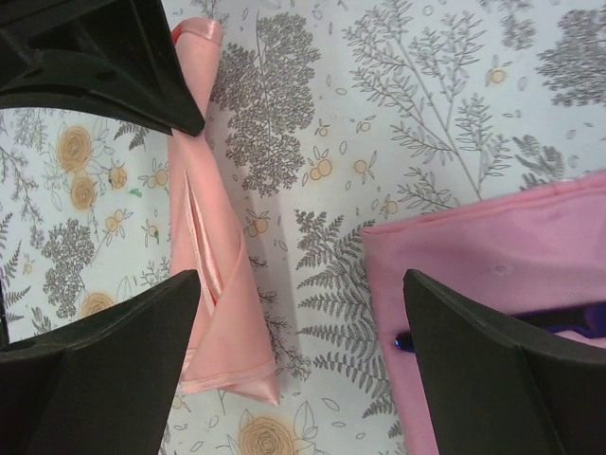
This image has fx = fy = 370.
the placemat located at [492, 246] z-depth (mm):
209
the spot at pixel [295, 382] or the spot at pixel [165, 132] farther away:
spot at pixel [295, 382]
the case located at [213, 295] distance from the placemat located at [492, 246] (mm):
165
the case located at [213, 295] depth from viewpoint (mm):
225
